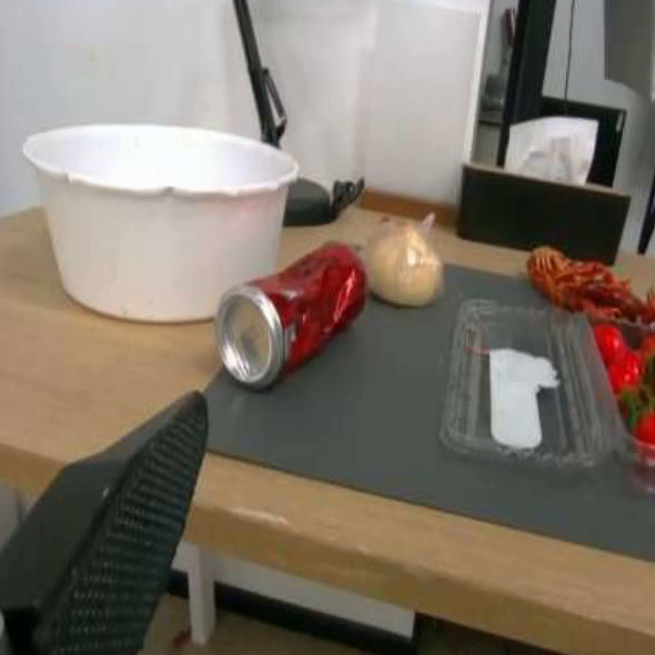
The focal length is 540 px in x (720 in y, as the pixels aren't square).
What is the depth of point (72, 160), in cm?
50.3
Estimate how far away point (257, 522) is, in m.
0.284
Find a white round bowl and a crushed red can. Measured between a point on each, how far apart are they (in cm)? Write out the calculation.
White round bowl: pixel (162, 213), depth ≈ 40.1 cm
Crushed red can: pixel (278, 319), depth ≈ 36.1 cm
Gap across the image ≈ 11.2 cm
Depth gap = 40.1 - 36.1 = 4.0 cm
Distance = sqrt(gap across the image^2 + depth gap^2) = sqrt(11.2^2 + 4.0^2) = 11.9 cm
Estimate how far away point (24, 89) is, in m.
0.974
